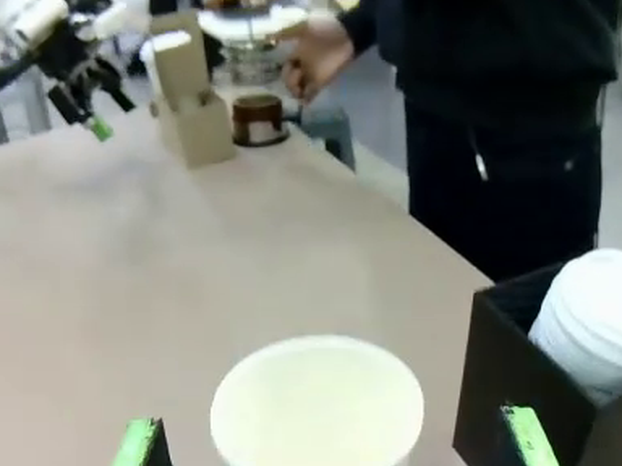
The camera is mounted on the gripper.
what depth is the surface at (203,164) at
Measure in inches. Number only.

35.8

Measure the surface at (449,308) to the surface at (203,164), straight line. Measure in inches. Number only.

19.6

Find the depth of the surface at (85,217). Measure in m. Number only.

0.777

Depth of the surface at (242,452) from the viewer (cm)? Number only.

21.7

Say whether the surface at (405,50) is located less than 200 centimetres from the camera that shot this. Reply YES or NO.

YES

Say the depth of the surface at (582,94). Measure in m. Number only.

0.650

